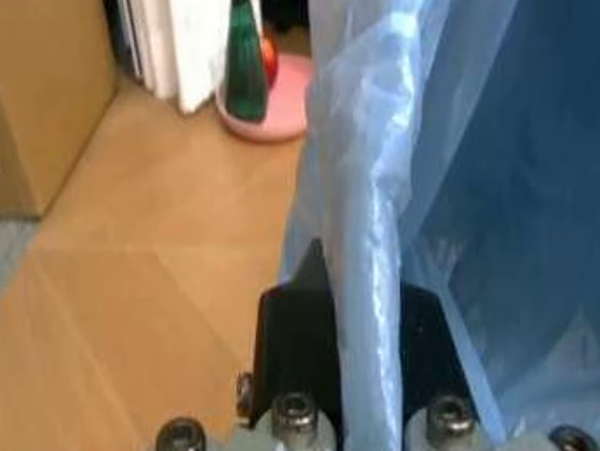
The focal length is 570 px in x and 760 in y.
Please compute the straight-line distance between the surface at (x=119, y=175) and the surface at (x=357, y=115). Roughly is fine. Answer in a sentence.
The surface at (x=357, y=115) lies at a distance from the surface at (x=119, y=175) of about 89 centimeters.
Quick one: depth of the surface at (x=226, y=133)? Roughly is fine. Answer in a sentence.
The z-distance from the camera to the surface at (x=226, y=133) is 99 centimeters.
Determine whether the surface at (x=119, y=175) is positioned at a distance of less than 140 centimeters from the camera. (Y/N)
Y
